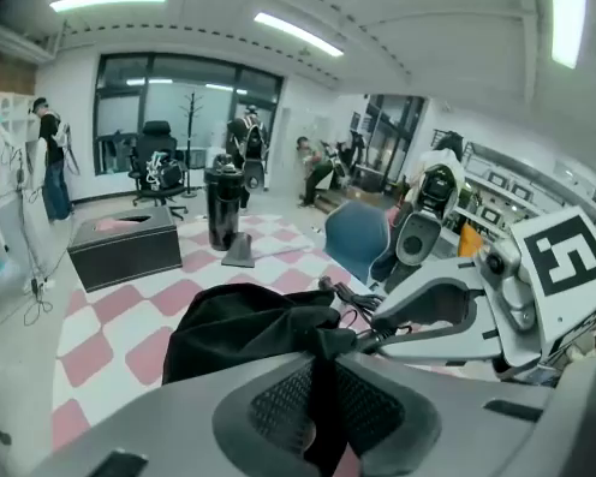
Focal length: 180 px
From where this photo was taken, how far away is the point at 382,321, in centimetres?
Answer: 14.3 cm
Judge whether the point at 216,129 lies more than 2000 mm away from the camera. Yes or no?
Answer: yes
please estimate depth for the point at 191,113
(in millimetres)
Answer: 2596 mm
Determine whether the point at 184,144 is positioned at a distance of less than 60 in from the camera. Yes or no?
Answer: no
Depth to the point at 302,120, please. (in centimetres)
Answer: 345.9 cm
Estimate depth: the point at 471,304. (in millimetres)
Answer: 100 mm
